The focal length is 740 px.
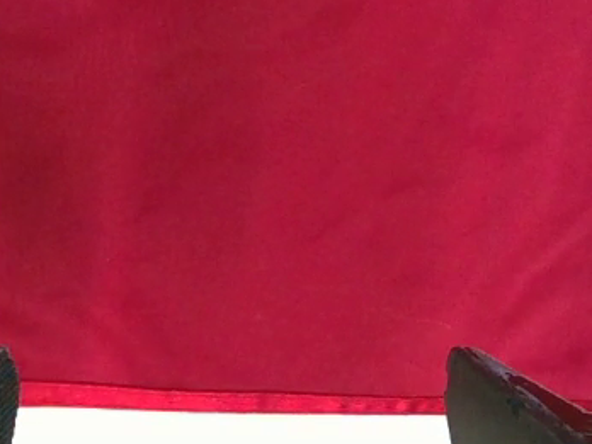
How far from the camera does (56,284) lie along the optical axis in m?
0.217

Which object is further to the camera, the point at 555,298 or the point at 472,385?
the point at 555,298

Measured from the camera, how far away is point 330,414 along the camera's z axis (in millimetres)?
282

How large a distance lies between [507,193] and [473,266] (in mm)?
32

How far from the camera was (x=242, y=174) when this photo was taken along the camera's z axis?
24.1 cm

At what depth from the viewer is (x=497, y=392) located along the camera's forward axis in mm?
122

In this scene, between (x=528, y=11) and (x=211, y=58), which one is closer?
(x=211, y=58)

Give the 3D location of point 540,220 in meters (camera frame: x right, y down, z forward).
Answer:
(0.100, 0.000, 0.313)

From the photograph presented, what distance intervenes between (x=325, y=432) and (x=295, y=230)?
0.277ft

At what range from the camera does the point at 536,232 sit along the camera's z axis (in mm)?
313

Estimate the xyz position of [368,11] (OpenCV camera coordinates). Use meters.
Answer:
(0.023, -0.069, 0.250)

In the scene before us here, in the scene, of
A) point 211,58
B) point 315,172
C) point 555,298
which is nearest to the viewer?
point 211,58

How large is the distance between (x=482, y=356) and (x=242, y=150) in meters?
0.120

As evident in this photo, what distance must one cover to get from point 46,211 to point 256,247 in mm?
71

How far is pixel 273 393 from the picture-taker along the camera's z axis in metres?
0.265

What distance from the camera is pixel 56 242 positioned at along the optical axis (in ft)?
0.704

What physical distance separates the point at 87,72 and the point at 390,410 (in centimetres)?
17.7

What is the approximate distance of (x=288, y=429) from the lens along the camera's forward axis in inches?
10.78

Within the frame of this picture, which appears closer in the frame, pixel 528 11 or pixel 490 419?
pixel 490 419

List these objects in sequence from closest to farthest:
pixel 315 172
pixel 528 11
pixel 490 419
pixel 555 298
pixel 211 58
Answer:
1. pixel 490 419
2. pixel 211 58
3. pixel 315 172
4. pixel 528 11
5. pixel 555 298

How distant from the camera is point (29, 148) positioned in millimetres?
205

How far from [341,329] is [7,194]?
5.12 inches

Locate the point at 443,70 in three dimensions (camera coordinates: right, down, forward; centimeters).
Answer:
(5.2, -5.3, 27.1)
